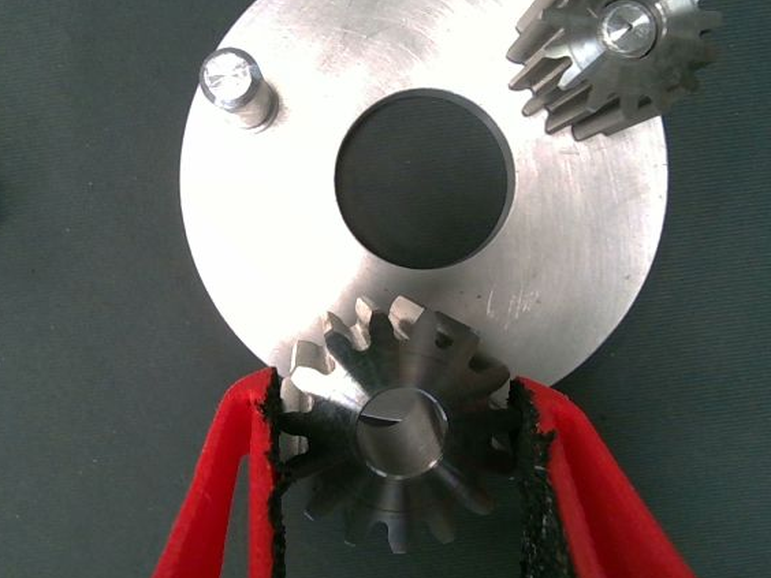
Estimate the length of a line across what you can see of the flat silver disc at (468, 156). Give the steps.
Actual size ≈ 13.4 cm
Endpoints: (183, 142), (667, 167)
Size in the image = sqrt((667 - 183)^2 + (167 - 142)^2) = 485 px
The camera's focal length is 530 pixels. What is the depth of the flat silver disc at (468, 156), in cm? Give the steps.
Distance = focal length * actual size / size in the image = 530 * 13.4 / 485 = 14.6 cm
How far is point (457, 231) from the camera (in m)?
0.15
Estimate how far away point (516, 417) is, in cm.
9.0
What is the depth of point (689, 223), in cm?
15.3
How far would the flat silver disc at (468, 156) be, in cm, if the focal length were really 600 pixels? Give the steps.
Distance = focal length * actual size / size in the image = 600 * 13.4 / 485 = 16.6 cm
